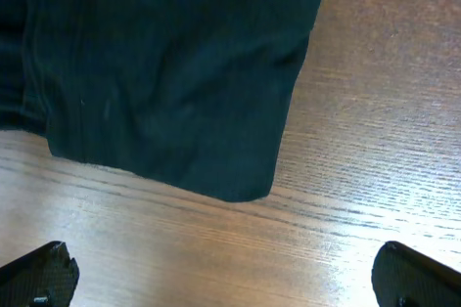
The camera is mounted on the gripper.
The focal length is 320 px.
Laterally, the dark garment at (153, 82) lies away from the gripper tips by 4.3 centimetres left.
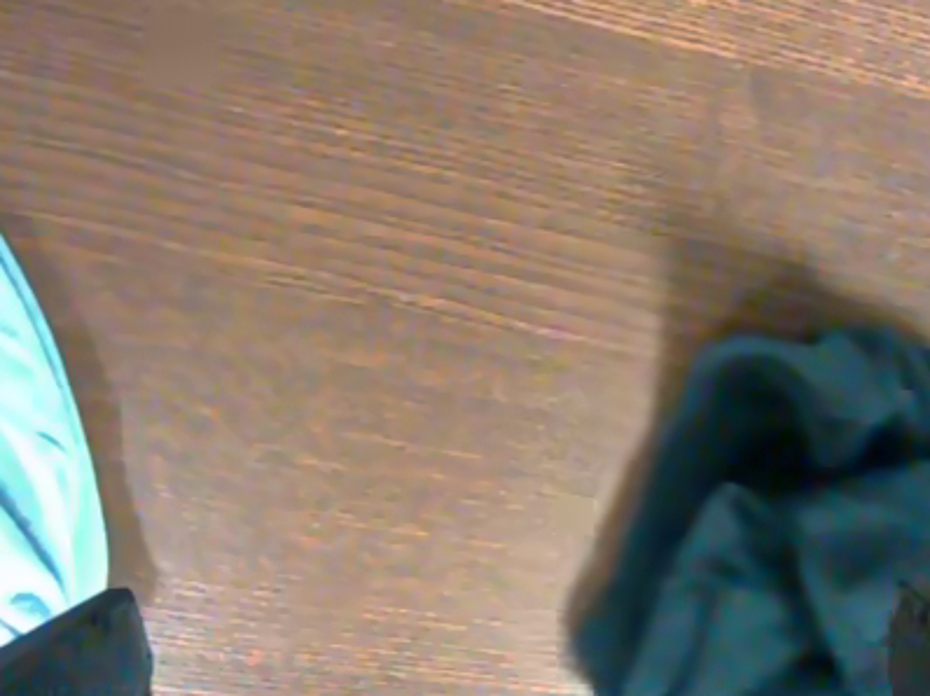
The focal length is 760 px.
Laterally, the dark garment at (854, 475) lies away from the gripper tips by 11.5 centimetres right.
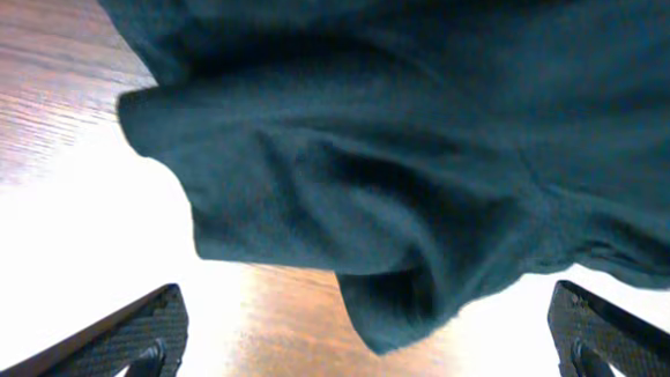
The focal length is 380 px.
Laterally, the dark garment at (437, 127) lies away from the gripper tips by 2.3 centimetres right.
